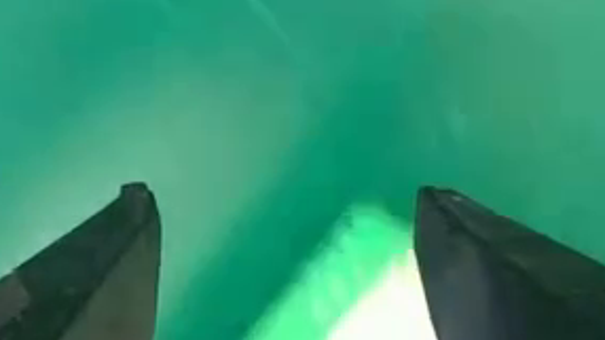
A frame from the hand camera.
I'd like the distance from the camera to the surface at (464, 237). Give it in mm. 92 millimeters
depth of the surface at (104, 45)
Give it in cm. 17.3 centimeters
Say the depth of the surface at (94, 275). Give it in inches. 2.9 inches
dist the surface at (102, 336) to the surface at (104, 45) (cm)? 11.4 centimeters
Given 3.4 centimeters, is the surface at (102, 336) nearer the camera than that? no
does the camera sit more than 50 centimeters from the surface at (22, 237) no
